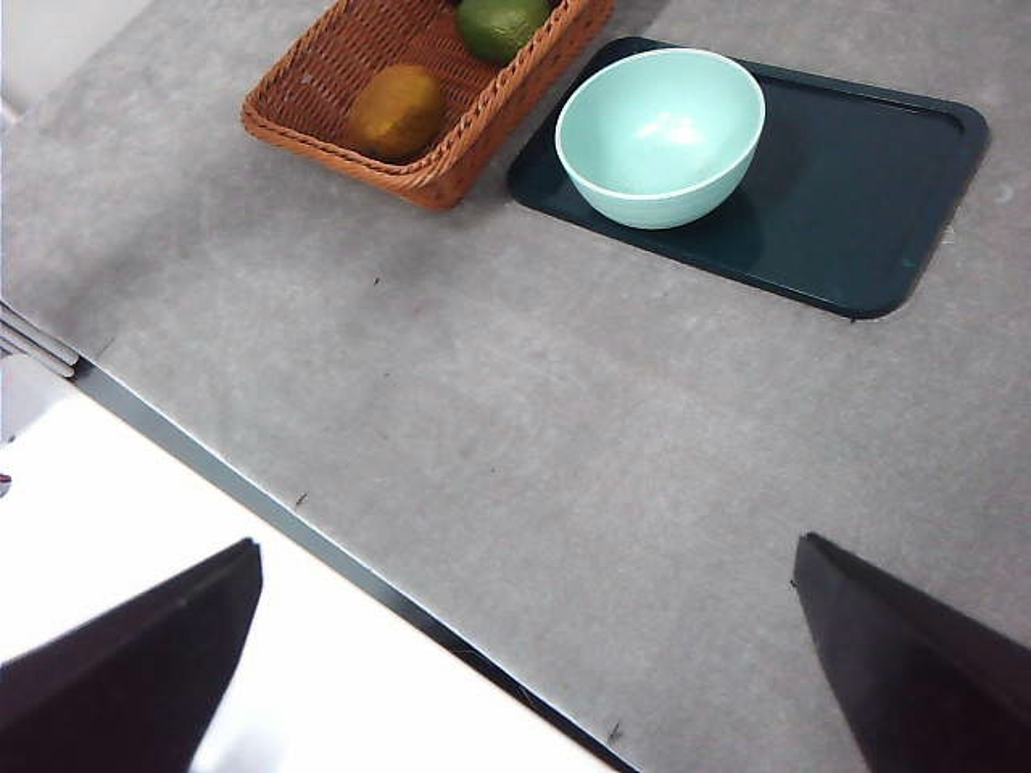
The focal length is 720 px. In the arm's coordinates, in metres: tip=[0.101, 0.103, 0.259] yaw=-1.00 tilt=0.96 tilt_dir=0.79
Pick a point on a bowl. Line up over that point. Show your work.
Bowl: pixel (656, 136)
Going straight down, the gripper lands at: (688, 732)
Error right in the image ≈ 0.019 m, ignoring height (the point only appears left of the landing spot because of the viewpoint)
Error up in the image ≈ 0.352 m
Image right, in the arm's axes = (cos(yaw), sin(yaw)) = (cos(-1.00), sin(-1.00)) = (0.540, -0.841)
Image up, in the arm's axes = (-sin(yaw), cos(yaw)) = (0.841, 0.540)
Move = error right * image right + error up * image up = 0.019 * (0.540, -0.841) + 0.352 * (0.841, 0.540) = (0.306, 0.174) m
Target = tip + move = (0.101, 0.103) + (0.306, 0.174) = (0.407, 0.277) m
Distance to move = sqrt(0.306^2 + 0.174^2) = 0.352 m
Lined up before moving (within 0.02 m)? 0.352 >= 0.02, so no
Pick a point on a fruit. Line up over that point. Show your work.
Fruit: pixel (395, 116)
Going straight down, the gripper lands at: (688, 732)
Error right in the image ≈ -0.150 m
Error up in the image ≈ 0.379 m
Image right, in the arm's axes = (cos(yaw), sin(yaw)) = (cos(-1.00), sin(-1.00)) = (0.540, -0.841)
Image up, in the arm's axes = (-sin(yaw), cos(yaw)) = (0.841, 0.540)
Move = error right * image right + error up * image up = -0.150 * (0.540, -0.841) + 0.379 * (0.841, 0.540) = (0.238, 0.331) m
Target = tip + move = (0.101, 0.103) + (0.238, 0.331) = (0.339, 0.434) m
Distance to move = sqrt(0.238^2 + 0.331^2) = 0.408 m
Lined up before moving (within 0.02 m)? 0.408 >= 0.02, so no
